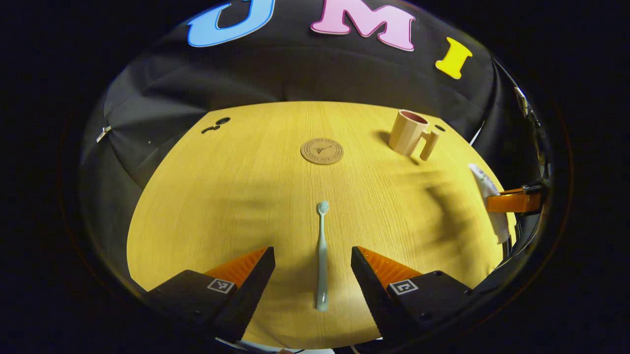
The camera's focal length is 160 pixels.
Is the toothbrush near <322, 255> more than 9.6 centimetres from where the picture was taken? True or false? True.
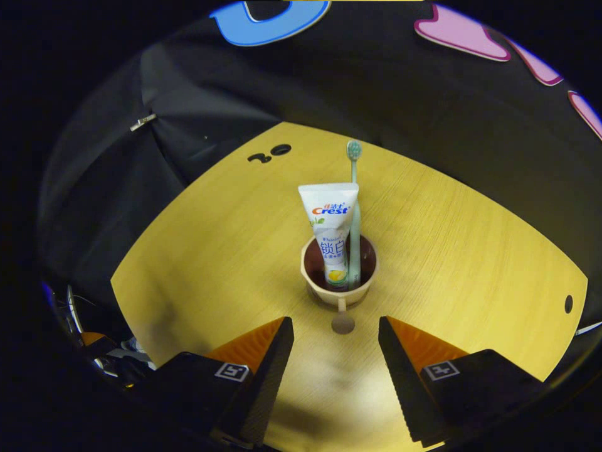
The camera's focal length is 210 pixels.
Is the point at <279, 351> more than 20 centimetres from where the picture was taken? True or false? False.
